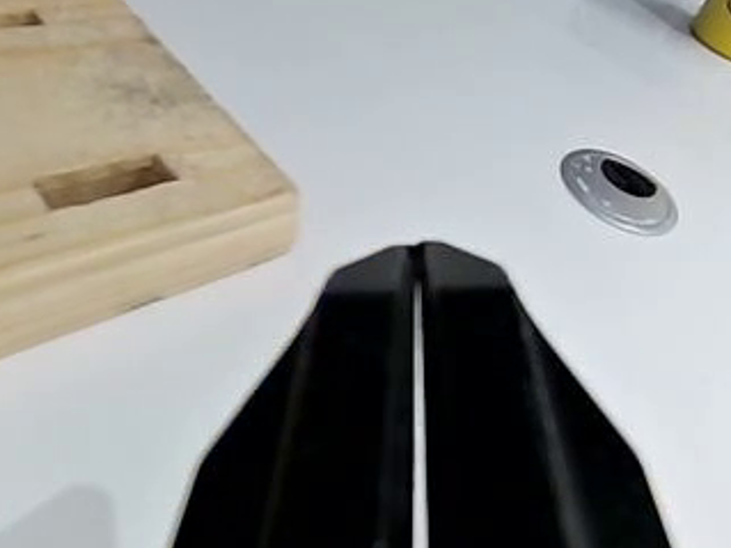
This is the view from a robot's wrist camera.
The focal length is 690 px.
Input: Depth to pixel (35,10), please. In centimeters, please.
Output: 23.4 cm.
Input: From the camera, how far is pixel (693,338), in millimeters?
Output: 255 mm.
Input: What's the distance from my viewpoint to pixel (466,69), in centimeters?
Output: 35.5 cm.
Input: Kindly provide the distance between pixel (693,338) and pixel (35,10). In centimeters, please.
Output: 25.9 cm.
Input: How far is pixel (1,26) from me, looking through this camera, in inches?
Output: 9.1 in.
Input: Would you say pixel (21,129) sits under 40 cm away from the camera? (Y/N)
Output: Y.
